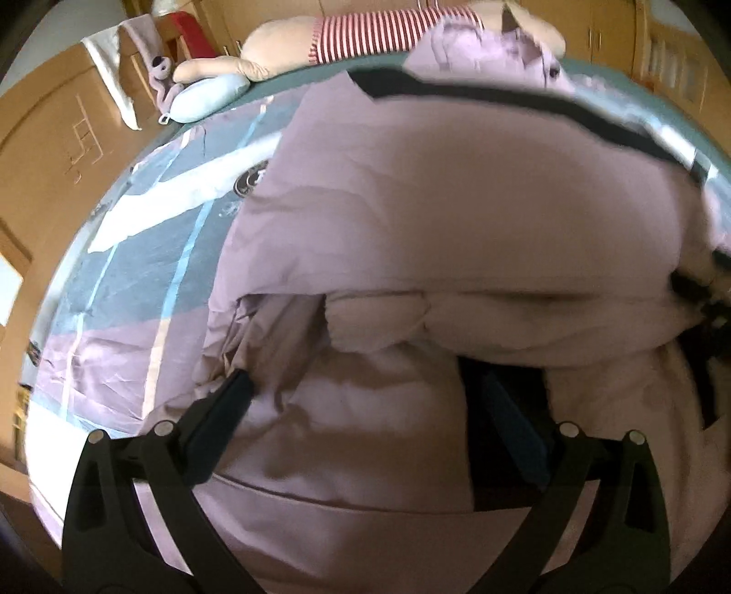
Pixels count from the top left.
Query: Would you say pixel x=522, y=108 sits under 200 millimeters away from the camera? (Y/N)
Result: Y.
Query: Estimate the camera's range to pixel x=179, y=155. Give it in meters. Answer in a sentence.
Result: From the lens, pixel x=179, y=155 is about 0.412 meters away.
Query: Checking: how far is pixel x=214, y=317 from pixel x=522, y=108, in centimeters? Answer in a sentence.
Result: From pixel x=214, y=317 to pixel x=522, y=108 it is 19.9 centimeters.
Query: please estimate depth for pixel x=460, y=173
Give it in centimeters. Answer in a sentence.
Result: Relative to the camera, pixel x=460, y=173 sits at a depth of 10.1 centimeters.
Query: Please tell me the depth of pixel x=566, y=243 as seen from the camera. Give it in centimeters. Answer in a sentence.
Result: The z-distance from the camera to pixel x=566, y=243 is 8.7 centimeters.
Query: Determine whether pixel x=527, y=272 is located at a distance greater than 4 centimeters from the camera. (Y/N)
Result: Y.
